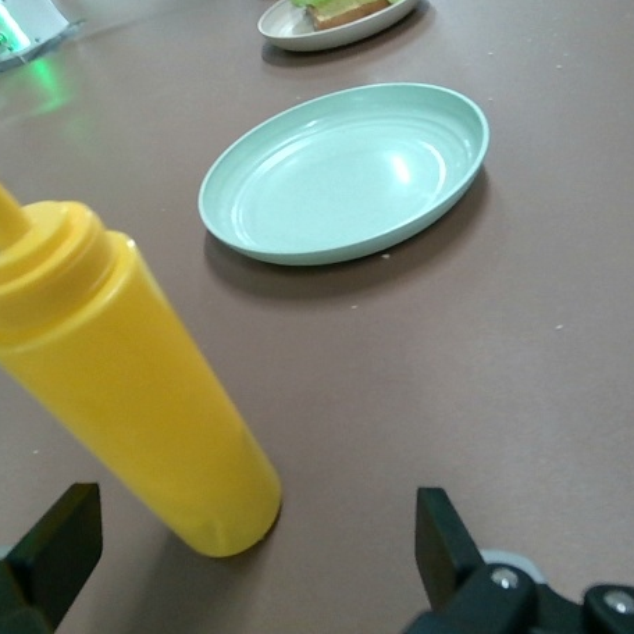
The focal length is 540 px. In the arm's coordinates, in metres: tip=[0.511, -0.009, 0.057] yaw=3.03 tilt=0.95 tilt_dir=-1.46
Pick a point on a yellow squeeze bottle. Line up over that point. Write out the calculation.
Yellow squeeze bottle: at (114, 370)
Going straight down, the gripper lands at: (318, 567)
Gap right in the picture ≈ -0.021 m
Gap up in the picture ≈ 0.012 m
Picture right, in the arm's axes = (cos(yaw), sin(yaw)) = (cos(3.03), sin(3.03)) = (-0.994, 0.111)
Picture up, in the arm's axes = (-sin(yaw), cos(yaw)) = (-0.111, -0.994)
Move = gap right × picture right + gap up × picture up = -0.021 × (-0.994, 0.111) + 0.012 × (-0.111, -0.994) = (0.020, -0.014) m
Goal = tip + move = (0.511, -0.009) + (0.020, -0.014) = (0.531, -0.023) m
Length of the move = √(0.020² + (-0.014)²) = 0.024 m
Lined up before moving (within 0.02 m)? 0.024 ≥ 0.02, so no
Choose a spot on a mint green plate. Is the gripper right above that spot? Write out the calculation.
Mint green plate: at (345, 175)
Going straight down, the gripper lands at: (318, 567)
Gap right in the picture ≈ 0.030 m
Gap up in the picture ≈ 0.258 m
Picture right, in the arm's axes = (cos(yaw), sin(yaw)) = (cos(3.03), sin(3.03)) = (-0.994, 0.111)
Picture up, in the arm's axes = (-sin(yaw), cos(yaw)) = (-0.111, -0.994)
Move = gap right × picture right + gap up × picture up = 0.030 × (-0.994, 0.111) + 0.258 × (-0.111, -0.994) = (-0.058, -0.253) m
Goal = tip + move = (0.511, -0.009) + (-0.058, -0.253) = (0.453, -0.262) m
Length of the move = √((-0.058)² + (-0.253)²) = 0.260 m
Lined up (within 0.02 m)? 0.260 ≥ 0.02, so no
